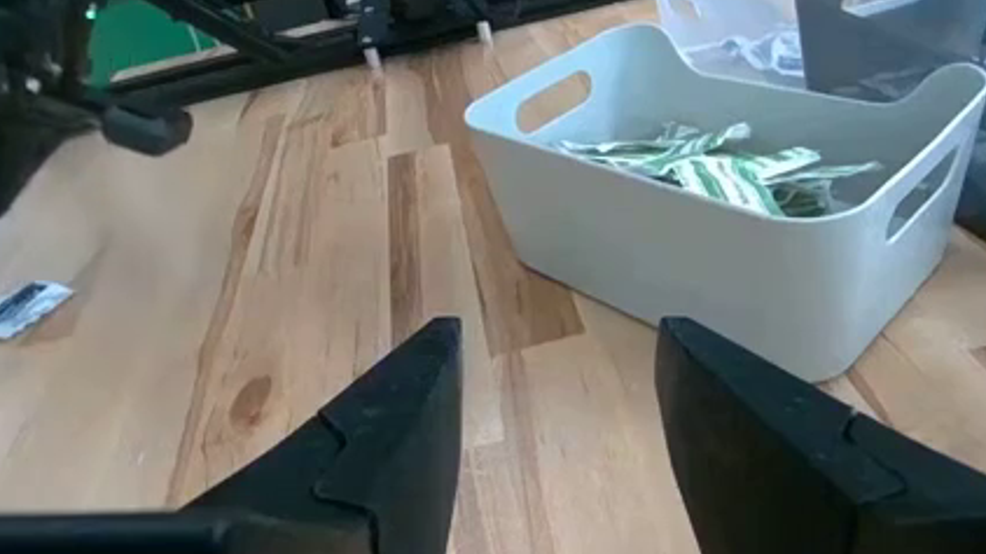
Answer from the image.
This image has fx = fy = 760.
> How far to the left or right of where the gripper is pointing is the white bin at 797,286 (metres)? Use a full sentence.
The lateral move that lines the hand up with the white bin at 797,286 is 0.093 metres to the right.
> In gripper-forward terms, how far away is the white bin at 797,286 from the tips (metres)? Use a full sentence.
Moving straight along its axis, the tool tip reaches the level of the white bin at 797,286 after 0.141 metres.
